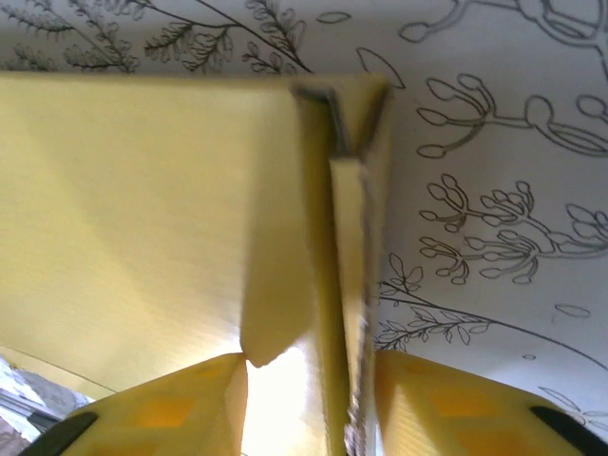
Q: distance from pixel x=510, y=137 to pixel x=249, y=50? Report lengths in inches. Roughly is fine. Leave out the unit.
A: 2
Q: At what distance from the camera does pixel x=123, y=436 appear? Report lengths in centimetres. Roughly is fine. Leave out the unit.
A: 6
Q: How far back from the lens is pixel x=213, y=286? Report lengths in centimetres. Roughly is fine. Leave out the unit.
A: 10
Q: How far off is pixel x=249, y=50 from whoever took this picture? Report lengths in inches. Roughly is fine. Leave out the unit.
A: 3
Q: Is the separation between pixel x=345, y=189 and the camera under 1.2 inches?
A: no
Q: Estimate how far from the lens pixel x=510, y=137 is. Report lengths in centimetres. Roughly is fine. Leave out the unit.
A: 7
